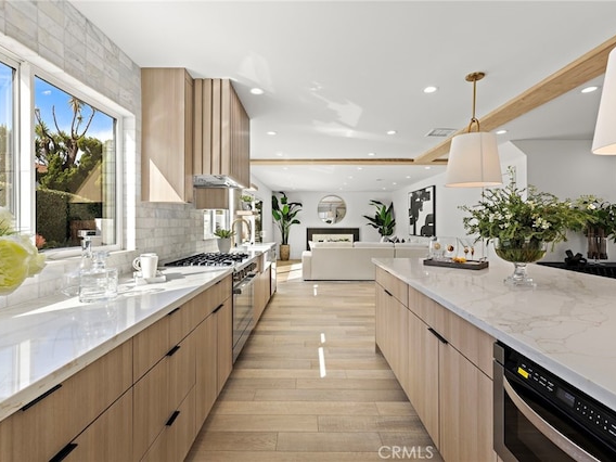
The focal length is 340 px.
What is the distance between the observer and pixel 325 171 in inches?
304

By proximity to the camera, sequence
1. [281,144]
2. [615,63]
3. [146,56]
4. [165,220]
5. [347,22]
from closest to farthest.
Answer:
[615,63] < [347,22] < [146,56] < [165,220] < [281,144]

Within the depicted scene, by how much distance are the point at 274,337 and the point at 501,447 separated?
268 centimetres

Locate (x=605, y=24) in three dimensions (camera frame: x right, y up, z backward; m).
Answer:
(1.85, 1.28, -2.10)

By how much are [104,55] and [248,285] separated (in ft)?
6.77

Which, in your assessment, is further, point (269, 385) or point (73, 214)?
point (269, 385)

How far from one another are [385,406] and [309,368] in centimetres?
76

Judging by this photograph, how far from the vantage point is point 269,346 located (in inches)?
131

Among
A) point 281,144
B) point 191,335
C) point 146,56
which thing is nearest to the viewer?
point 191,335

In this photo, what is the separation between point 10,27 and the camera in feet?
4.78

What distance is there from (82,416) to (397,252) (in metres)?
6.52

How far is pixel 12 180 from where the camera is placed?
1.60 metres

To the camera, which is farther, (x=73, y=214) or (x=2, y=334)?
(x=73, y=214)

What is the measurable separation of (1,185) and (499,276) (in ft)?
9.05

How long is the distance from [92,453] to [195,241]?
281cm

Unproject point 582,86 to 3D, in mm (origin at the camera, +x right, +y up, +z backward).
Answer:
(2444, 1288, -3008)

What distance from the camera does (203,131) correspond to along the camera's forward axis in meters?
2.86

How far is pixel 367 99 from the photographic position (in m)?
3.35

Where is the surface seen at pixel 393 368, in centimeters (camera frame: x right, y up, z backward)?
(64, -103, -254)

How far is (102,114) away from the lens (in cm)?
233

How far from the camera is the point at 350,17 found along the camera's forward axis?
2.03 metres

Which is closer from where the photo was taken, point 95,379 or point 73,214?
point 95,379

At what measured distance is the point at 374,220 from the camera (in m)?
11.6
